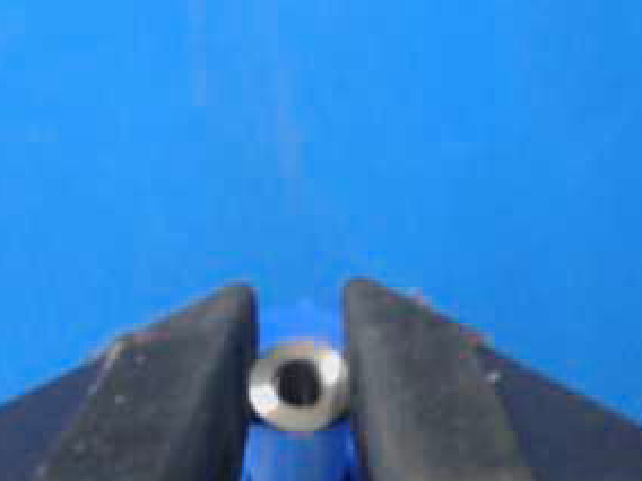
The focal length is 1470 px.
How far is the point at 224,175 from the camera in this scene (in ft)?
0.822

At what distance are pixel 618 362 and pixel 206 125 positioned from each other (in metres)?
0.081

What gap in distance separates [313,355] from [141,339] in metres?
0.018

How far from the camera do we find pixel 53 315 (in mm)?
235

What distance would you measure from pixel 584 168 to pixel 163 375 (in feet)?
0.500

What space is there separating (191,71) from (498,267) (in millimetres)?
64

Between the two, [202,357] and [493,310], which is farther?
[493,310]

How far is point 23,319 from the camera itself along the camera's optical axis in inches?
9.20

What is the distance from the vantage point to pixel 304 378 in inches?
5.65

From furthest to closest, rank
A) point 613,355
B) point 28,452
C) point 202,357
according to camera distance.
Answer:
point 613,355
point 202,357
point 28,452

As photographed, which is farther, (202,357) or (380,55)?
(380,55)

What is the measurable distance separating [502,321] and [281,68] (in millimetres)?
61

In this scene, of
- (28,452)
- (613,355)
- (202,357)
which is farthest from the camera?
(613,355)

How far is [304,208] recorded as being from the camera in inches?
9.80

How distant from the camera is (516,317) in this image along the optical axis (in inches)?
9.58

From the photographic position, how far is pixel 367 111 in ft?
0.852

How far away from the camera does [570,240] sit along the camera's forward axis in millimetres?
251

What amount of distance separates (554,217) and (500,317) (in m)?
0.022

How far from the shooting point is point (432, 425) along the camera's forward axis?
107 mm

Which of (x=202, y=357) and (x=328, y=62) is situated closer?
(x=202, y=357)

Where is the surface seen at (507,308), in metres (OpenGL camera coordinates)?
(0.031, -0.011, -0.244)

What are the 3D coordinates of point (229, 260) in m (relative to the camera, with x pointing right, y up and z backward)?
(-0.015, -0.003, -0.243)

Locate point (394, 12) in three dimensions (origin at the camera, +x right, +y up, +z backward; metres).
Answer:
(0.013, 0.042, -0.270)
